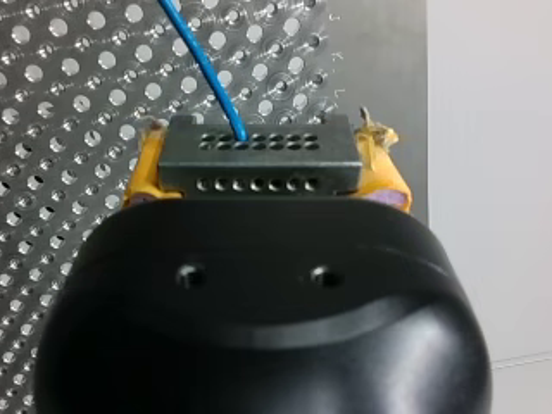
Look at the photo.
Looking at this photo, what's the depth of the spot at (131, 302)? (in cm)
7.4 cm
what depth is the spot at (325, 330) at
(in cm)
7.3 cm
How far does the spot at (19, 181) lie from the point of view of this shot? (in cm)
29.6 cm
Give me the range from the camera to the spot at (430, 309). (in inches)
3.1 in
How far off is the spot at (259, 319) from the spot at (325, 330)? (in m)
0.009 m
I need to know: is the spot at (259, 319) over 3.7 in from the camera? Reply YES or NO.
NO
